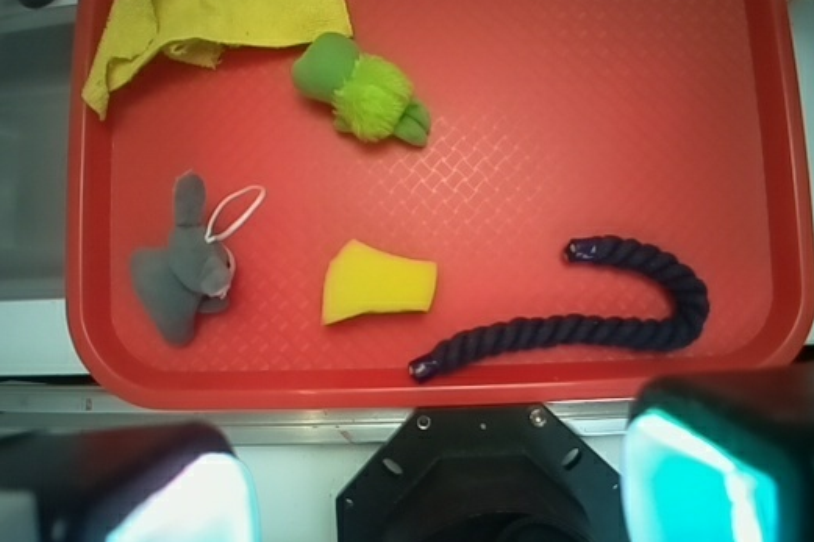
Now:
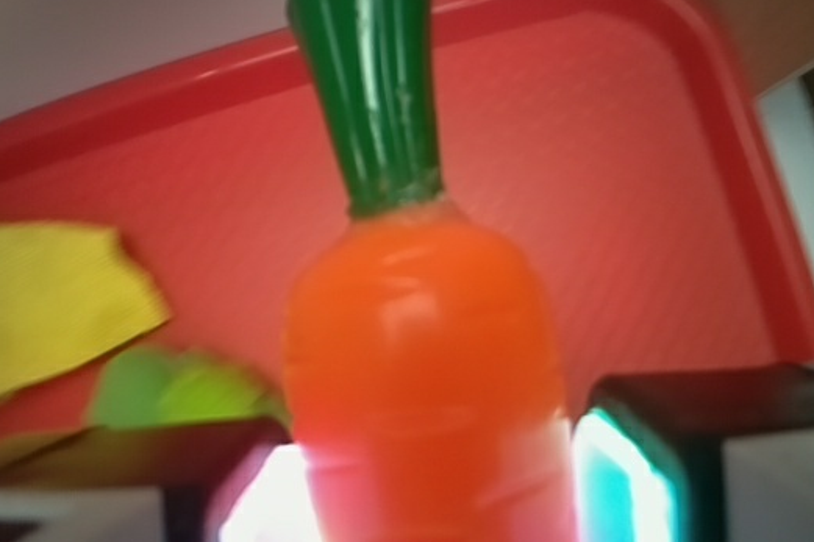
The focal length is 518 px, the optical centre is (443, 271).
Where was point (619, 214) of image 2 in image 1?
[675, 51]
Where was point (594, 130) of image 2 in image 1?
out of view
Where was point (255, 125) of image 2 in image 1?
out of view
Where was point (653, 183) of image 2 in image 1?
[703, 38]
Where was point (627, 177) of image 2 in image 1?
[686, 29]
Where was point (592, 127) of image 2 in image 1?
out of view
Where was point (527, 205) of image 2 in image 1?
[615, 27]
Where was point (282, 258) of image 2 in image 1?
[442, 15]
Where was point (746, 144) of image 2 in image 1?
[771, 24]
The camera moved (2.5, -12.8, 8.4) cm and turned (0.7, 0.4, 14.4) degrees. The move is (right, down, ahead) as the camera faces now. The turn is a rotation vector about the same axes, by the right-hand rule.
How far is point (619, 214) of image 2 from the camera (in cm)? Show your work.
Match in image 1: (675, 51)
Lens distortion: small
Corrected for the turn = (675, 51) rotated by (-0.7, -0.4, -14.4) degrees = (609, 9)
Parallax in y = 9 - 214 = -205 px
Pixels from centre = 9 - 271 = -262 px
Depth = (focal length * move down - pixels from centre * move ahead) / parallax = (518 * (-12.8) - (-262) * 8.4) / (-205) = (-6630.4 - (-2200.8)) / (-205) = -4429.6 / (-205) = 21.6 cm
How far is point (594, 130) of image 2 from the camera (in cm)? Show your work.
Match in image 1: out of view, so can't triangulate
Estimated depth ≈ 20.9 cm
